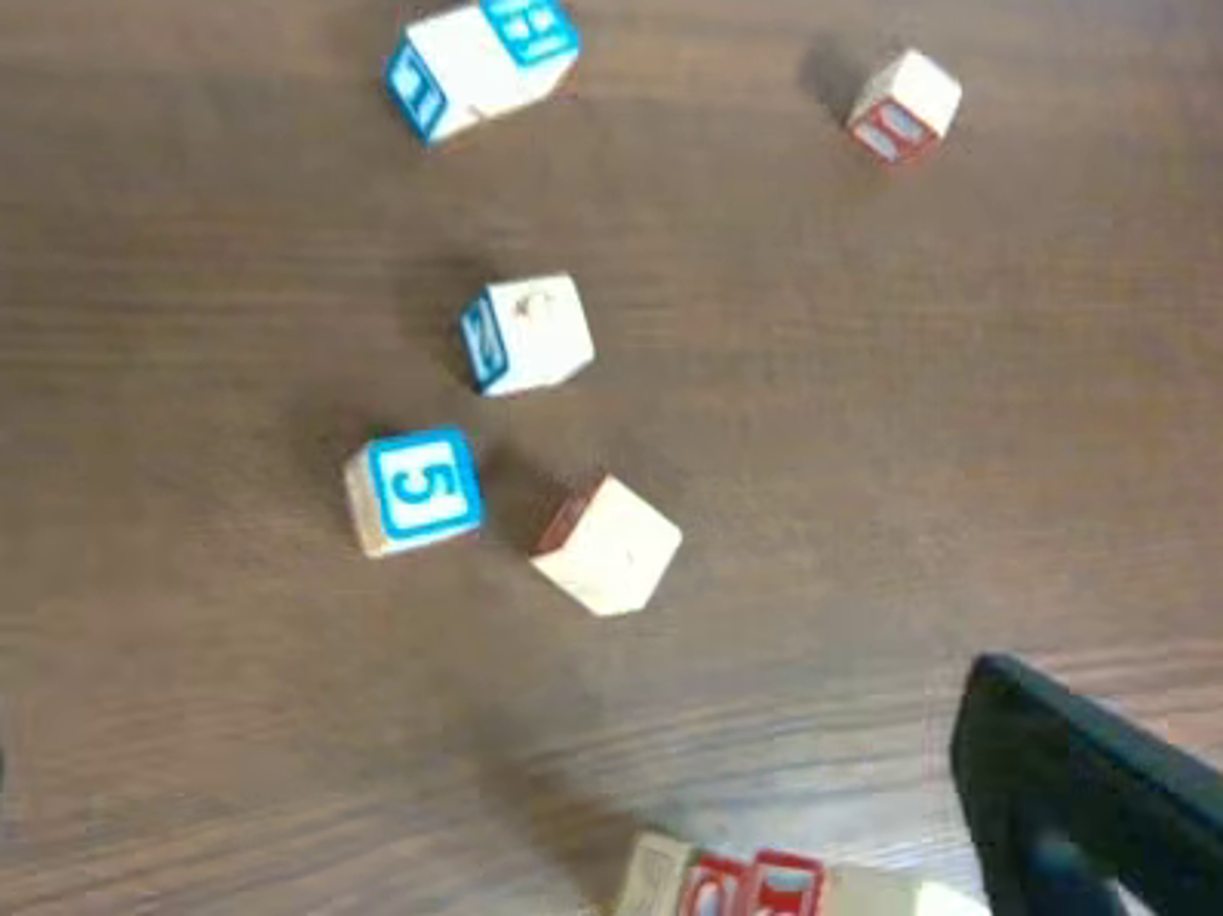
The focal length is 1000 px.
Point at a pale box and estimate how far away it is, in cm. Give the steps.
Location: (523, 321)
Edge pixels: (467, 349), (584, 319)
Span in the image = sqrt((584 - 467)**2 + (349 - 319)**2) = 121 px
Physical span ~ 4.0 cm
Distance = focal length * physical span / span in the image = 1000 * 4.0 / 121 = 33.1 cm
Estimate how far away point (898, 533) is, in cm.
38.5
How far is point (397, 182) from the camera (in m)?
0.360
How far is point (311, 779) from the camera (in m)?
0.288
